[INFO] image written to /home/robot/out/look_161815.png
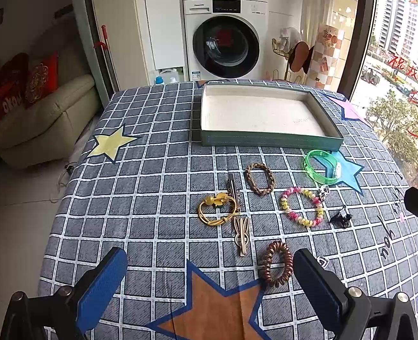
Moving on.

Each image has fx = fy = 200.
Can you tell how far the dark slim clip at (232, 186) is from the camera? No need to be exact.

294 mm

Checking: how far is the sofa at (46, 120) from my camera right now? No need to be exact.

806 mm

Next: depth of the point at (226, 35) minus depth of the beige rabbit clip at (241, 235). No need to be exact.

897 mm

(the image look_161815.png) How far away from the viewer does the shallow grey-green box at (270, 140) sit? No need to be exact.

350 mm

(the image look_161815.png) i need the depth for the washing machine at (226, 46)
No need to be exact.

1216 mm

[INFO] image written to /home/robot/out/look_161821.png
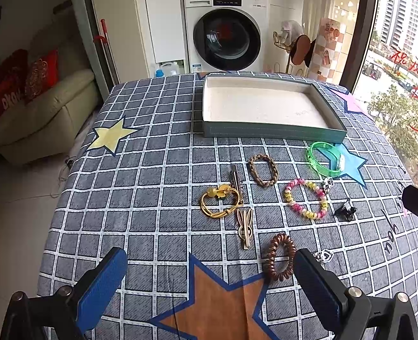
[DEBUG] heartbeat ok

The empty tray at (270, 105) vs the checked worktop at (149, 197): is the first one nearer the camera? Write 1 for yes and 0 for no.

0

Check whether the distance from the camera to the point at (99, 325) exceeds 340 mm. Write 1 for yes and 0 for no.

0

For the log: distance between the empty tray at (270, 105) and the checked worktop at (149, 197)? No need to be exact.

332 mm

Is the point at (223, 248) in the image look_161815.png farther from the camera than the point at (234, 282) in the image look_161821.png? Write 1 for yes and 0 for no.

1

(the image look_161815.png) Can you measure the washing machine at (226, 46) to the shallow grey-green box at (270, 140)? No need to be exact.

1200 mm

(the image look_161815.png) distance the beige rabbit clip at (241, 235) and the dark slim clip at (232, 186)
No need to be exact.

78 mm

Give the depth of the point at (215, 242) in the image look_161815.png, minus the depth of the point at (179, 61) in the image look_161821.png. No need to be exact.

-1164 mm

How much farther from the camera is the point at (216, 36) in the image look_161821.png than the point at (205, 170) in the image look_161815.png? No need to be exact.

859 mm

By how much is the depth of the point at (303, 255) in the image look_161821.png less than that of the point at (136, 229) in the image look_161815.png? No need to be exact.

170 mm

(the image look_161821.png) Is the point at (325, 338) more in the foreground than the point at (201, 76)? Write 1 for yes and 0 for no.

1

